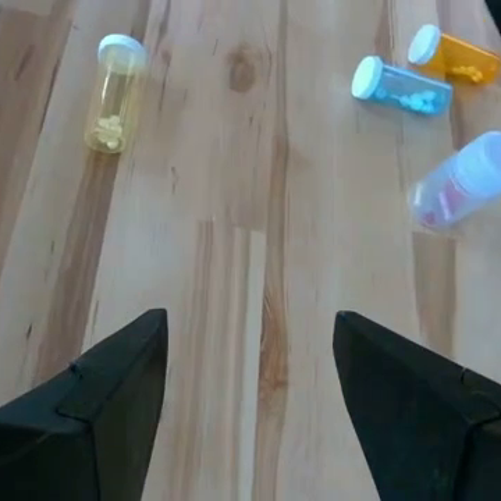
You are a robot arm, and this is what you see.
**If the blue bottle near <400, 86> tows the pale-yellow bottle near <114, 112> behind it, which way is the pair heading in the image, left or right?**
Right

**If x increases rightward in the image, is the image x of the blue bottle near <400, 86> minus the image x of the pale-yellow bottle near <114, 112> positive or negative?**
Positive

